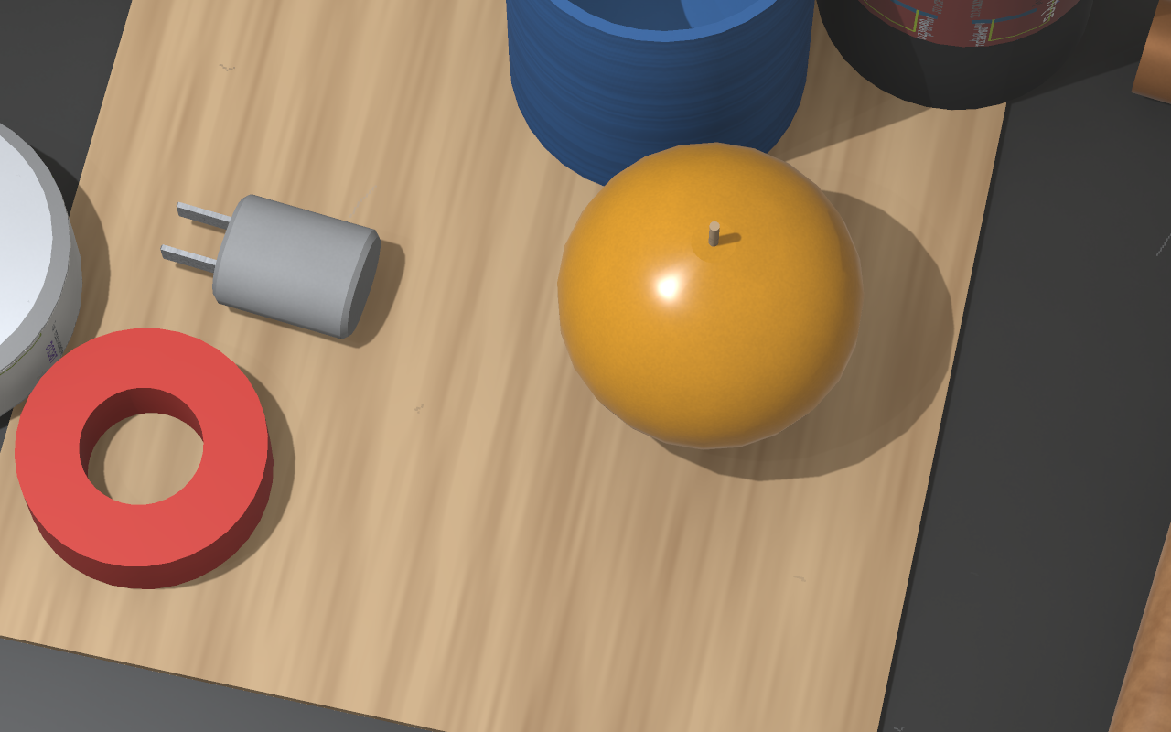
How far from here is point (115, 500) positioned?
3.428 ft

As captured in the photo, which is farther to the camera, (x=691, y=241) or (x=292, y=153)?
(x=292, y=153)

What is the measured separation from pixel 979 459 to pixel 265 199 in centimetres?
19.9

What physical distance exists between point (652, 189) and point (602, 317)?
0.034 metres

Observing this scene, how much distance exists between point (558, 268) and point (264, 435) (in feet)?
0.310

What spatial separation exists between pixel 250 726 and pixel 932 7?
9.99 inches

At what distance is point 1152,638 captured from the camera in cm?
103.0

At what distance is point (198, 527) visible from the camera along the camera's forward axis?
1.042m

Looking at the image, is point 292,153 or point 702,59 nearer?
point 702,59

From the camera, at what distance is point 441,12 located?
1.114m

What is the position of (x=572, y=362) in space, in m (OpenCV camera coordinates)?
(-0.003, -0.001, 1.044)

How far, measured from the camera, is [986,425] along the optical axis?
1074 millimetres

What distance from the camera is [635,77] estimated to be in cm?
102.5

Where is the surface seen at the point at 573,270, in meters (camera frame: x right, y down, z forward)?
(-0.003, -0.024, 1.030)

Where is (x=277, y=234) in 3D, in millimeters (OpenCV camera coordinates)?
(-80, -34, 1064)

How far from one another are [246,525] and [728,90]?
0.167m

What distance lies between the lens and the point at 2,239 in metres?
1.053

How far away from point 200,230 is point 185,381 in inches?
2.11

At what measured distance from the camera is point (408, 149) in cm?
110.0

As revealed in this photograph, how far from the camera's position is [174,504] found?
104.4 centimetres
